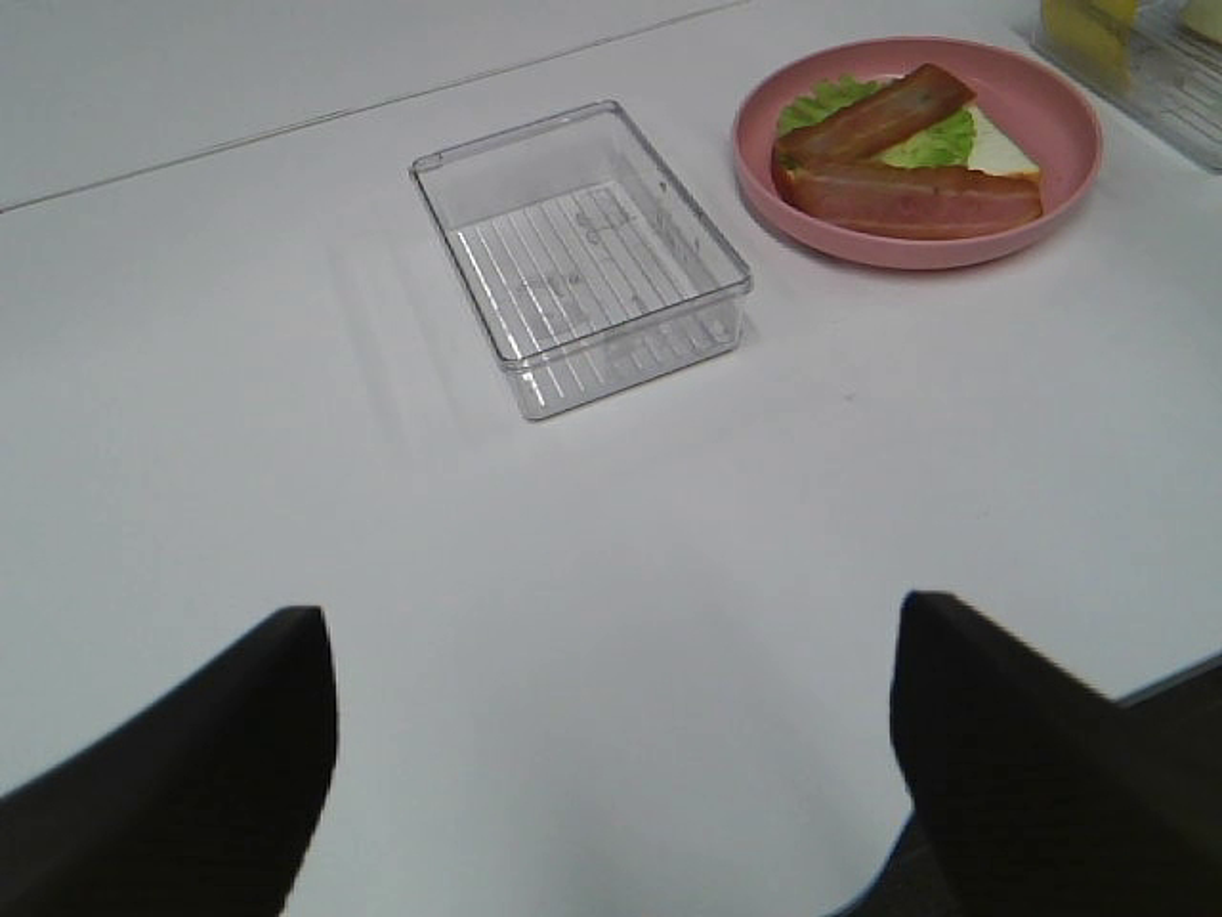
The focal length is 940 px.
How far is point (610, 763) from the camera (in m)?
0.360
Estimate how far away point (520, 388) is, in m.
0.466
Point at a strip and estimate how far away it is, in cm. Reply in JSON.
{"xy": [927, 96], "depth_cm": 57.1}
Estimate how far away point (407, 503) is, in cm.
45.0
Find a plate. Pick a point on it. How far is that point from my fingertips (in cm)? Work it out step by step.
Where the fingertips would meet: at (607, 664), depth ≈ 12.1 cm
Plate: at (1033, 104), depth ≈ 58.4 cm
Ahead = object depth - fingertip depth = 58.4 - 12.1 = 46.3 cm
Right of the fingertips ≈ 26.2 cm
Down from the fingertips ≈ -22.4 cm
Total distance = sqrt(ahead^2 + right^2 + down^2) = sqrt(46.3^2 + 26.2^2 + (-22.4)^2) = 57.7 cm
